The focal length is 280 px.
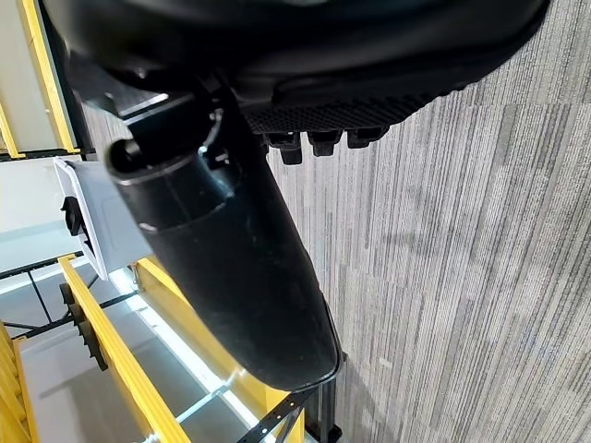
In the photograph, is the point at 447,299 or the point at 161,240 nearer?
the point at 161,240

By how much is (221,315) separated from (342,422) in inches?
54.00

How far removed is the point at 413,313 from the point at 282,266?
820 millimetres

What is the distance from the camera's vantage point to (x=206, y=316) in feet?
0.284

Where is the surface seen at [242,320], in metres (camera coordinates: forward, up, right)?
(0.087, -0.028, -0.017)

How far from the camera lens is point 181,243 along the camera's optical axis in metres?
0.067

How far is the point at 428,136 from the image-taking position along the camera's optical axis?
0.641 metres

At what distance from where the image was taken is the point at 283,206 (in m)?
0.082

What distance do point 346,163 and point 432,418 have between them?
813mm

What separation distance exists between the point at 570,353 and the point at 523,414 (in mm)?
214

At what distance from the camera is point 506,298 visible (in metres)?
0.623

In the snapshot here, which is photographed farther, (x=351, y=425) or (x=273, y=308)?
(x=351, y=425)

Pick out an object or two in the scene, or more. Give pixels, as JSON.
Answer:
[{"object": "box", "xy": [89, 216]}]

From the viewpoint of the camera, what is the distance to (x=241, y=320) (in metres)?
0.087

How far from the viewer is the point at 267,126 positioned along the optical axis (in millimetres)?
76

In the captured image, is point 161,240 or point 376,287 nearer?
point 161,240

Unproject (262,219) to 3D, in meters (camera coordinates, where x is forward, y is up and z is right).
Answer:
(0.074, 0.003, -0.009)

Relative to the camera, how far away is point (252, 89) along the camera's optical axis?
0.059 m
